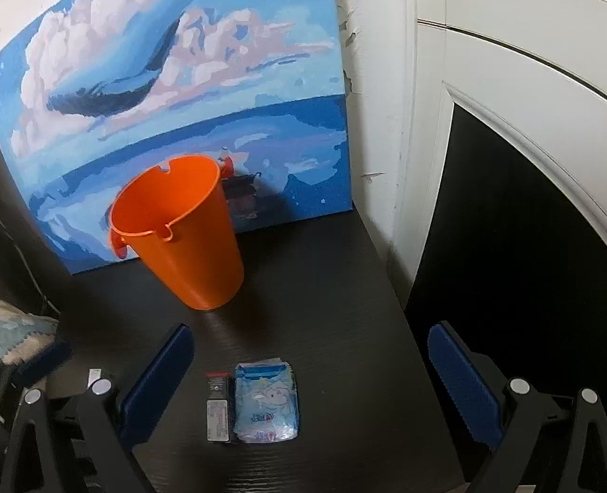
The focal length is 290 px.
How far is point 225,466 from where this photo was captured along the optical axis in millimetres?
203

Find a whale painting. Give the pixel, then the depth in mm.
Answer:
[171, 83], 253 mm

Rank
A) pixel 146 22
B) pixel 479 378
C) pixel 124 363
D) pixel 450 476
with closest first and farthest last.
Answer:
pixel 479 378
pixel 450 476
pixel 146 22
pixel 124 363

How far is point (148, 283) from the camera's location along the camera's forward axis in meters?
0.362

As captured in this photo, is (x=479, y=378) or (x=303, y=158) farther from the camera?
(x=303, y=158)

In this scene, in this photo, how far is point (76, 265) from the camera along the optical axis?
1.248ft

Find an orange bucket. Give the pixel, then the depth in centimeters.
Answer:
(182,233), 22.7 centimeters

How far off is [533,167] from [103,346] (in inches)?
19.67

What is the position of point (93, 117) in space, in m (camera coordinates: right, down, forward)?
(-0.251, -0.152, 0.250)

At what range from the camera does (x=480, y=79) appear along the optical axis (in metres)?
0.191

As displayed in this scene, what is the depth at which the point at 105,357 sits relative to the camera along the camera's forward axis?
28.8 centimetres

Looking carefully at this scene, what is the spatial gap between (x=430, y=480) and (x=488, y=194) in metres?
0.274

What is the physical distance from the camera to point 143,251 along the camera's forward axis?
23.3 cm

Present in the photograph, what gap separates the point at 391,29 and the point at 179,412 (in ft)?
1.621

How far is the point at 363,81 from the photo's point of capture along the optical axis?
0.321 metres

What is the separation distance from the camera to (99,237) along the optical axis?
35.6 centimetres

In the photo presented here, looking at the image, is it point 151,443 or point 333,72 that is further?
point 333,72

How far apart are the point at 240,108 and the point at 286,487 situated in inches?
14.93

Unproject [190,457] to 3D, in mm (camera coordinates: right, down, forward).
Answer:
(-111, 203, 209)
